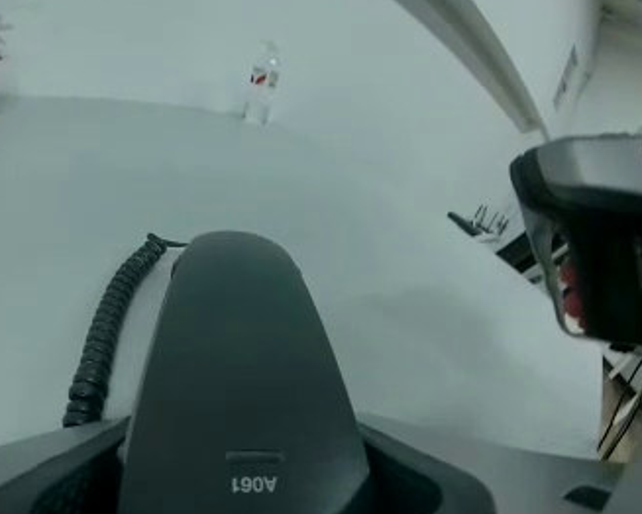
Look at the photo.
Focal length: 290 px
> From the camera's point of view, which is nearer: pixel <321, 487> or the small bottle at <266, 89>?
Pixel <321, 487>
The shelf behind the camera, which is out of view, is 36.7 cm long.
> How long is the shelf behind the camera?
The shelf behind the camera is 36.7 cm long.
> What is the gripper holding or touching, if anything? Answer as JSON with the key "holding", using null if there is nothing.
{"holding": null}
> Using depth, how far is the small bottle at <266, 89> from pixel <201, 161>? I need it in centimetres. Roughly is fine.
About 41 cm
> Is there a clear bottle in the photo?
Yes, there is a clear bottle standing on the white surface.
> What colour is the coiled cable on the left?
Black or dark grey
